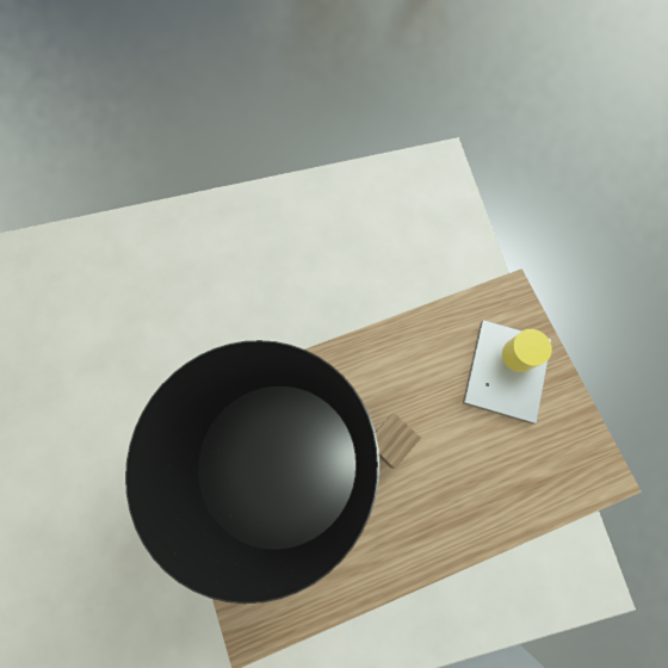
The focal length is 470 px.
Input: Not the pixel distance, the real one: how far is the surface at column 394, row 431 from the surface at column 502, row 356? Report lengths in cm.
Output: 19.3
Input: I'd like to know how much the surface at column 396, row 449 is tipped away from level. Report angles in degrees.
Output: 0
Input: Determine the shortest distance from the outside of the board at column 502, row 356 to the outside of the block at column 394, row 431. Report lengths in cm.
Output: 8.4
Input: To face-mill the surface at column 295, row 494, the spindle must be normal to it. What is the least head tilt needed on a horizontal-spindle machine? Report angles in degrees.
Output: 90
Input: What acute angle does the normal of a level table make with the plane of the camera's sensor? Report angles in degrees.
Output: 74
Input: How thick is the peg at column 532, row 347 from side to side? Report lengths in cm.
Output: 4.9
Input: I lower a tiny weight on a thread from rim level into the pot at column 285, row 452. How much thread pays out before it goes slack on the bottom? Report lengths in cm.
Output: 20.0
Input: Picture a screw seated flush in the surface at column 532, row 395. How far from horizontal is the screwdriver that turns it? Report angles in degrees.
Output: 90
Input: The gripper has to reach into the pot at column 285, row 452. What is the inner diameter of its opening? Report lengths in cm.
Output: 22.9
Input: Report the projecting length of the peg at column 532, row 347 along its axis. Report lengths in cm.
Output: 4.5
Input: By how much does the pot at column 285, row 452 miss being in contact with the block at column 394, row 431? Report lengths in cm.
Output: 1.0
